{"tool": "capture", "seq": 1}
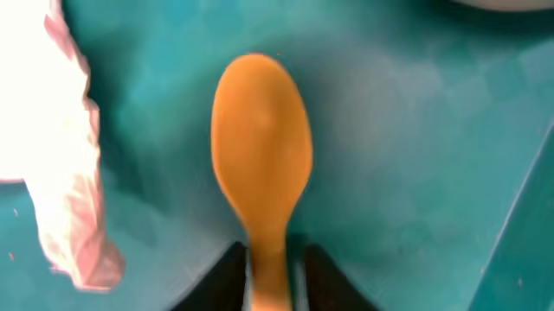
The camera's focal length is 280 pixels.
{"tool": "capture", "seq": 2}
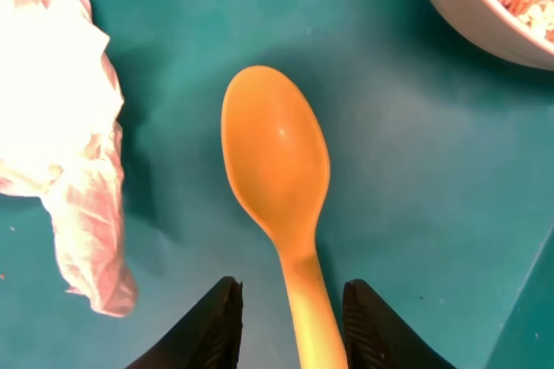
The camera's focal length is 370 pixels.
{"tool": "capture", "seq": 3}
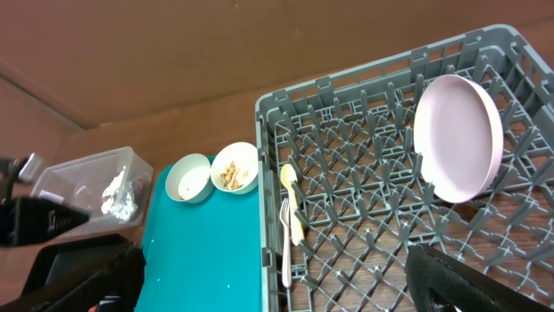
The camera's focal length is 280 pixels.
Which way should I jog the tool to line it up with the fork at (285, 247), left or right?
right

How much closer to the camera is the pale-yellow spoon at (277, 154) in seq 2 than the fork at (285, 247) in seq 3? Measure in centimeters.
38.4 centimeters

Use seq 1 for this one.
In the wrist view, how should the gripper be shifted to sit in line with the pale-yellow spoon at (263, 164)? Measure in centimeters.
left 0.4 centimeters; up 3.0 centimeters

